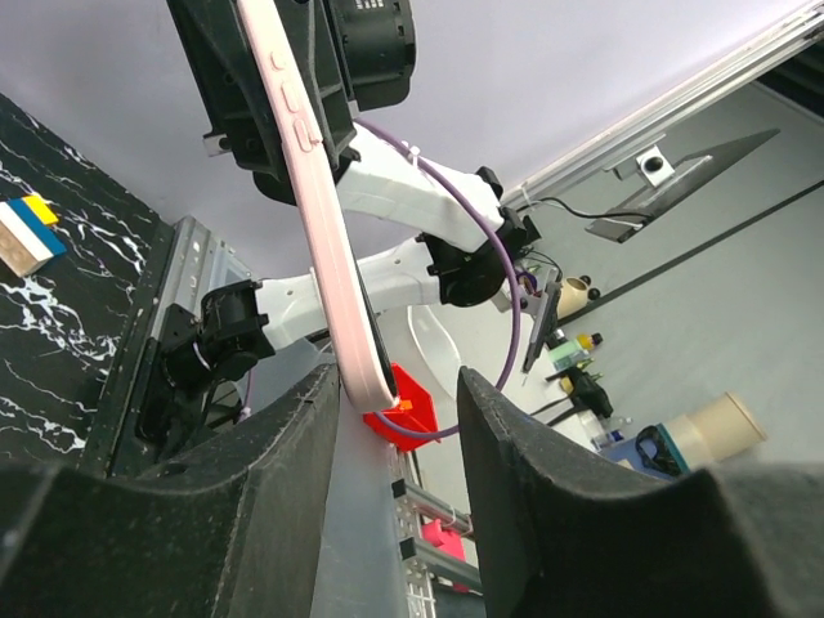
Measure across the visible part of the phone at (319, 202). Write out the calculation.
Actual span ≈ 1.2 cm
Edges: (299, 208), (337, 197)
Span in the image = √((337 - 299)² + (208 - 197)²) = 40 px
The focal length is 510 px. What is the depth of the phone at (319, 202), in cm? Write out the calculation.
Distance from the camera = focal length × actual span / span in the image = 510 × 1.2 / 40 = 15.3 cm
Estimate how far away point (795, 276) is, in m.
2.468
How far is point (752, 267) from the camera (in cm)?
260.1
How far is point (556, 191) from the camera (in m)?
0.806
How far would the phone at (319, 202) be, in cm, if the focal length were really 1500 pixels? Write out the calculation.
Distance from the camera = focal length × actual span / span in the image = 1500 × 1.2 / 40 = 45.0 cm
